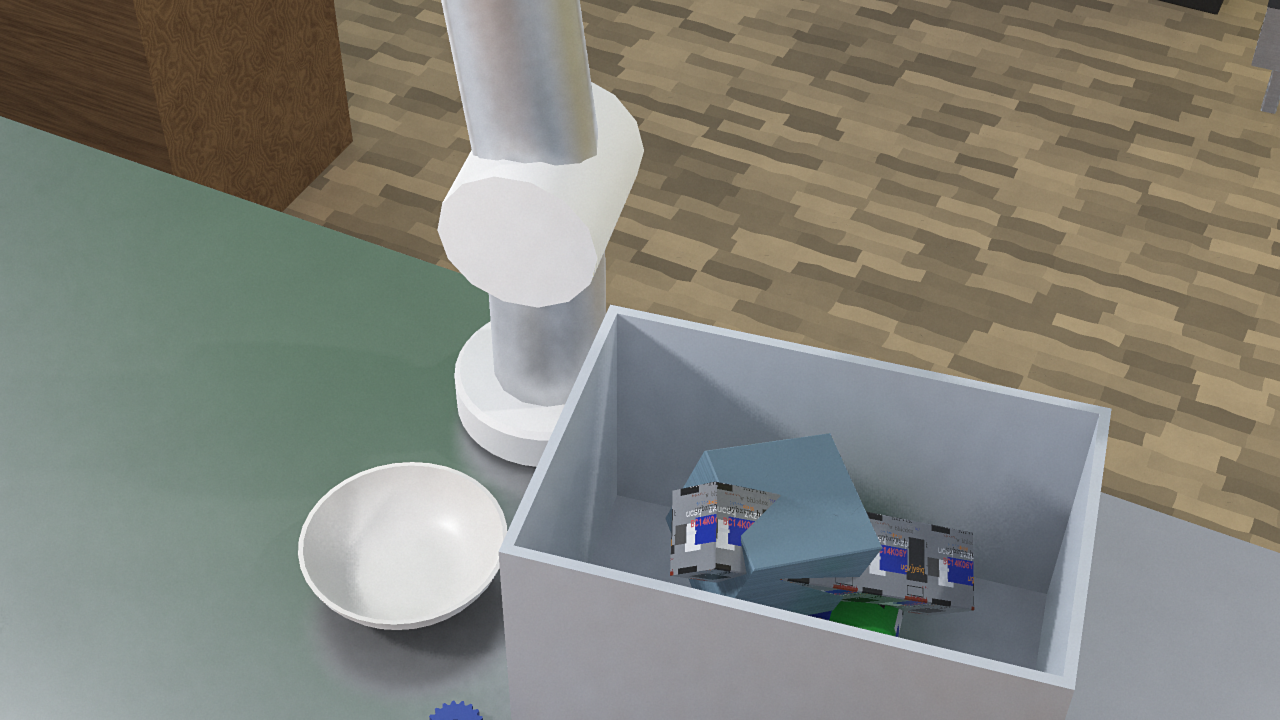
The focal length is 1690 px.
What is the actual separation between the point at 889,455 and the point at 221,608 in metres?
0.43

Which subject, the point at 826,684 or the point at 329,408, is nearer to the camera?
the point at 826,684

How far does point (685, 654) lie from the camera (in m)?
0.90

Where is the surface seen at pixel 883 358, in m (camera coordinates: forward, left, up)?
(2.422, -0.349, 0.002)

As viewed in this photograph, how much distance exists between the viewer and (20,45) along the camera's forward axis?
90.99 inches

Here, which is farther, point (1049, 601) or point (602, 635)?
point (1049, 601)

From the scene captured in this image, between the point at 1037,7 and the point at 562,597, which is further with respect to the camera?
the point at 1037,7

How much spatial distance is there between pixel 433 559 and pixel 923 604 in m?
0.32

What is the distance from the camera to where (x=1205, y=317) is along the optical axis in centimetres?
249.0

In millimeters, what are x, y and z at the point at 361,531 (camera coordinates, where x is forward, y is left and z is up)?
(1104, 182, -112)

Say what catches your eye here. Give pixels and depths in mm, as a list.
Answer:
- bowl (402, 545): 1103 mm

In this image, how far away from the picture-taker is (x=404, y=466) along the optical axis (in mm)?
1109

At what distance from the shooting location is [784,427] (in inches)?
41.17

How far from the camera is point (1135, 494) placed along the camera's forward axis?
2243 mm

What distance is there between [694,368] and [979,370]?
1.45 m

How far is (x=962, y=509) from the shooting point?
3.445 feet

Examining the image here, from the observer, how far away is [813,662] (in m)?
0.88

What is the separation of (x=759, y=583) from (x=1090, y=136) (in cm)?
206.9
